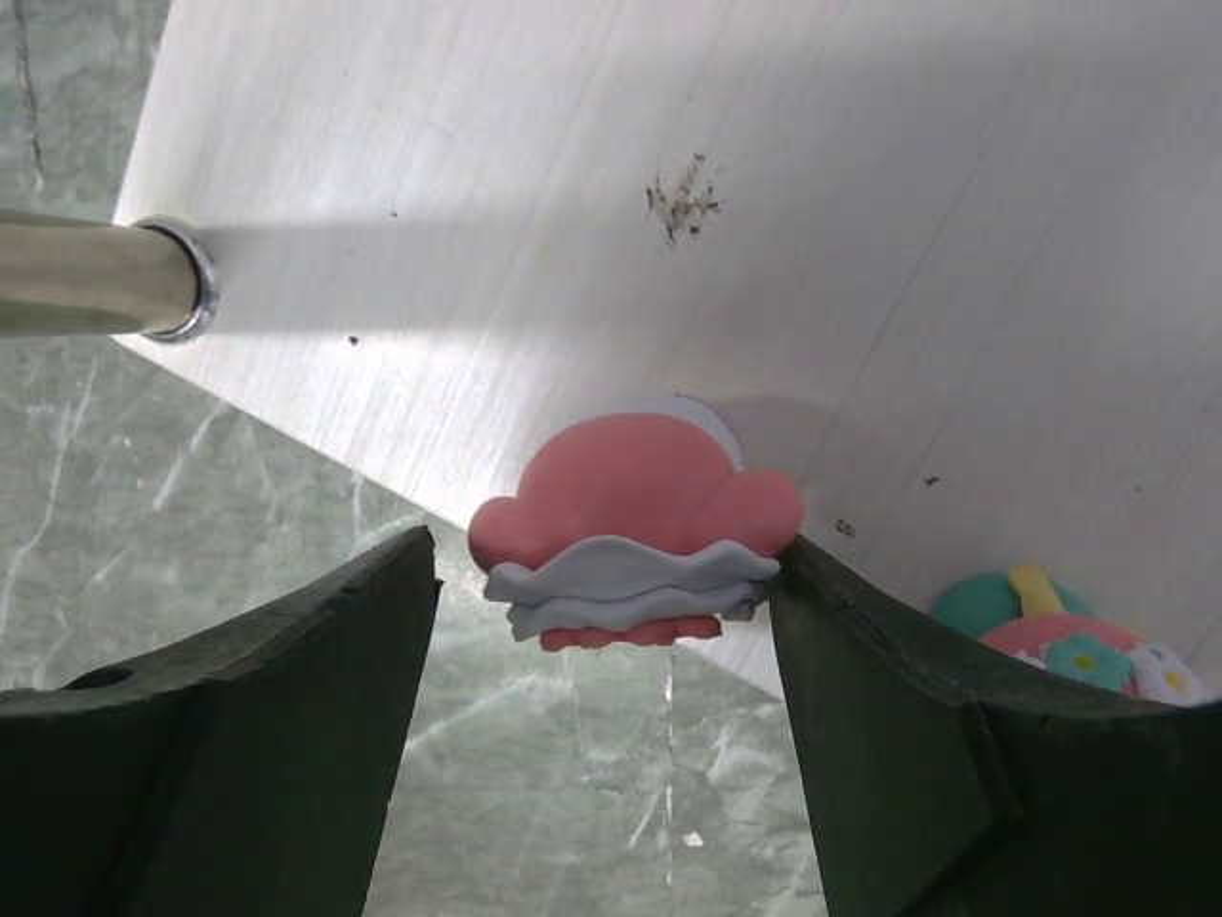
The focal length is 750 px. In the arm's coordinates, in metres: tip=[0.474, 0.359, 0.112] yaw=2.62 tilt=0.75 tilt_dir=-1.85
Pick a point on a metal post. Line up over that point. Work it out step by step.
Metal post: at (73, 277)
Spot straight below the gripper: (598, 547)
Error right in the picture ≈ -0.106 m
Error up in the picture ≈ 0.054 m
Picture right, in the arm's axes = (cos(yaw), sin(yaw)) = (cos(2.62), sin(2.62)) = (-0.867, 0.498)
Picture up, in the arm's axes = (-sin(yaw), cos(yaw)) = (-0.498, -0.867)
Move = error right × picture right + error up × picture up = -0.106 × (-0.867, 0.498) + 0.054 × (-0.498, -0.867) = (0.065, -0.100) m
Goal = tip + move = (0.474, 0.359) + (0.065, -0.100) = (0.539, 0.259) m
Distance to move = √(0.065² + (-0.100)²) = 0.119 m
Lined up before the move (within 0.02 m)? 0.119 ≥ 0.02, so no
